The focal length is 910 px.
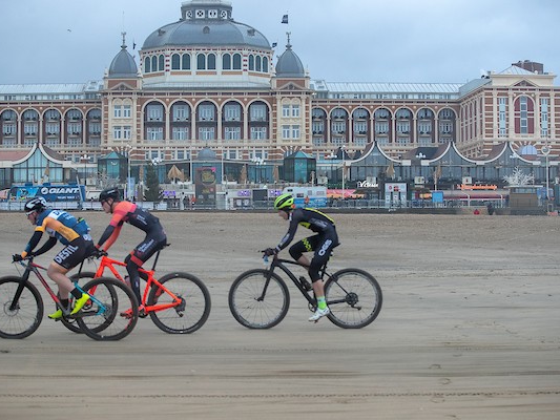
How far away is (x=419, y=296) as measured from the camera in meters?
15.4

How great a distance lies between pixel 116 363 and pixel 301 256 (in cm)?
343

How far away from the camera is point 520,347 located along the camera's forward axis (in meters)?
10.2

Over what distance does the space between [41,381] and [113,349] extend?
190 centimetres

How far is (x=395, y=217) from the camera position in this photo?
4915cm

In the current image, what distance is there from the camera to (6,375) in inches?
341

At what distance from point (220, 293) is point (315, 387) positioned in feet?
25.1

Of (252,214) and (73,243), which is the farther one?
(252,214)

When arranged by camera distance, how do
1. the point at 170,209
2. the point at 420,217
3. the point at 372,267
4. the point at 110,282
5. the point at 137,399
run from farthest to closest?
1. the point at 170,209
2. the point at 420,217
3. the point at 372,267
4. the point at 110,282
5. the point at 137,399

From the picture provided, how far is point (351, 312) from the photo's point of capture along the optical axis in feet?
39.2

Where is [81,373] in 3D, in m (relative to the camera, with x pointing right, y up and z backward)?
(-1.93, -1.59, -8.85)

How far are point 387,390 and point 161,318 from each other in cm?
413

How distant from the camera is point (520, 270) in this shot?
20328mm

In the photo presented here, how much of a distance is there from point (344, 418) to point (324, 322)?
210 inches

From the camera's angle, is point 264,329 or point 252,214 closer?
point 264,329

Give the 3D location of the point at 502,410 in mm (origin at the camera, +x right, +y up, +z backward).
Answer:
(1811, -1627, -7434)

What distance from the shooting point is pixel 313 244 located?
12.0m

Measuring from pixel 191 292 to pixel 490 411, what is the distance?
15.7ft

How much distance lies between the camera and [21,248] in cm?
2768

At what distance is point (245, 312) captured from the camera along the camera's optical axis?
38.8 ft

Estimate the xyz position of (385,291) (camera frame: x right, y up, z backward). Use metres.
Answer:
(1.86, -1.44, -16.17)

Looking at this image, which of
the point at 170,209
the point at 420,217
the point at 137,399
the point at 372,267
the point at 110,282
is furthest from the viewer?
the point at 170,209

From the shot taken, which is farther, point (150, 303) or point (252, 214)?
point (252, 214)
